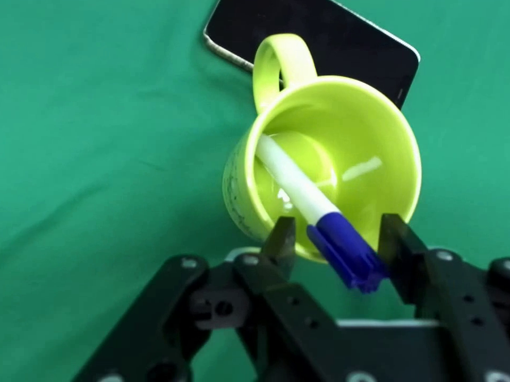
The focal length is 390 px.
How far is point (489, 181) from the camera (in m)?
0.30
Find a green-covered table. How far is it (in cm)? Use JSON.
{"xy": [59, 133], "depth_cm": 23.7}
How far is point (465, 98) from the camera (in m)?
0.30
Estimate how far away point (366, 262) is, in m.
0.14
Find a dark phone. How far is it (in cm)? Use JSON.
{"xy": [351, 48], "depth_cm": 27.7}
